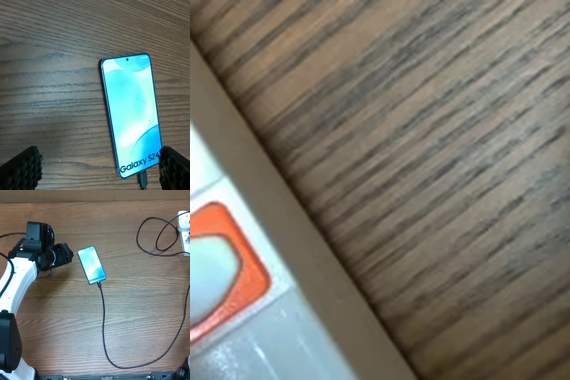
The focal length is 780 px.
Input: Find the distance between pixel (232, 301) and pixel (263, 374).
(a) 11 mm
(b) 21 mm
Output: (a)
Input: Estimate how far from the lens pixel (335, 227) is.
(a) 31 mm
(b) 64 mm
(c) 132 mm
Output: (c)
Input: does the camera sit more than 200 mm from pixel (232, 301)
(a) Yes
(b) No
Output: (b)
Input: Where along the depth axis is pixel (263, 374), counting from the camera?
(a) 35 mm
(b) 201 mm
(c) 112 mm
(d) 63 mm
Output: (c)
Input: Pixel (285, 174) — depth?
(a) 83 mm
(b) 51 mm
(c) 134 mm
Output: (c)
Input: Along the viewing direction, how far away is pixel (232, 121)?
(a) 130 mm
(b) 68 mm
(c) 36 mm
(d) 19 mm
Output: (a)
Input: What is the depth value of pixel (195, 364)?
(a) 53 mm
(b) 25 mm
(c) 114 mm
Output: (c)
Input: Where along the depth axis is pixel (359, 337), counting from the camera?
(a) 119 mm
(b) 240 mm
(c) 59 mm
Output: (a)
